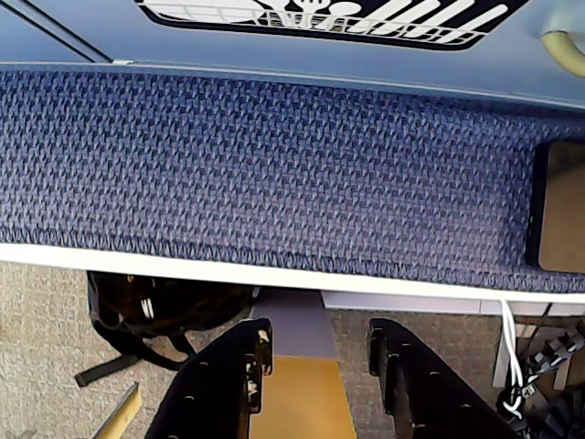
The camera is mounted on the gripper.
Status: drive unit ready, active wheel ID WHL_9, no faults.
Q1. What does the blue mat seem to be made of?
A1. Woven fabric

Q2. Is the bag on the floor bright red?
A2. No, the bag on the floor is black.

Q3. Give the depth of the point at (x=301, y=100) relative to the camera.
A3. 27.4 cm

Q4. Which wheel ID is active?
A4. The active wheel ID is WHL_9.

Q5. Depth to the point at (x=27, y=165), please.
A5. 27.6 cm

Q6. How far into the scene is the spot at (x=273, y=165), counting from the camera?
A6. 27.7 cm

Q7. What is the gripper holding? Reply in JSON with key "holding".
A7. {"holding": null}

